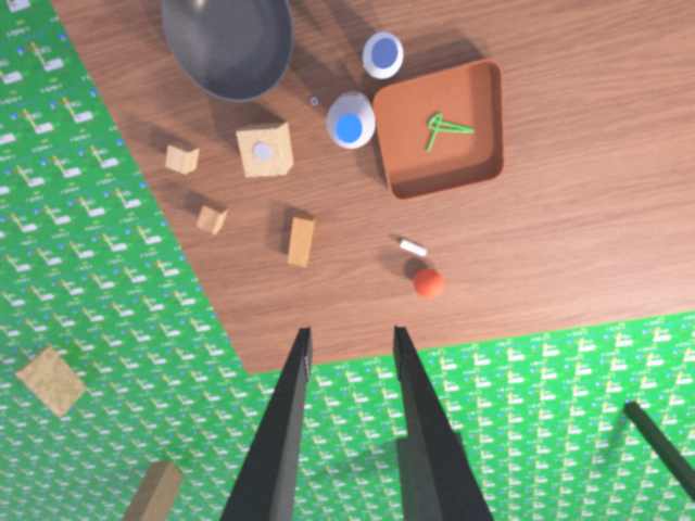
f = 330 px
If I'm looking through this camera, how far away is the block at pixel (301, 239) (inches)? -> 24.2 inches
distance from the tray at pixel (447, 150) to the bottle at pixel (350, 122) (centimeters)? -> 24.6 centimeters
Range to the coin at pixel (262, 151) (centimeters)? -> 49.3 centimeters
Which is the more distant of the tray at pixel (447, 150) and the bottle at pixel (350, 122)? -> the tray
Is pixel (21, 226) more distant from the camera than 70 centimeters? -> yes
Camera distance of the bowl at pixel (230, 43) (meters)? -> 0.487 meters
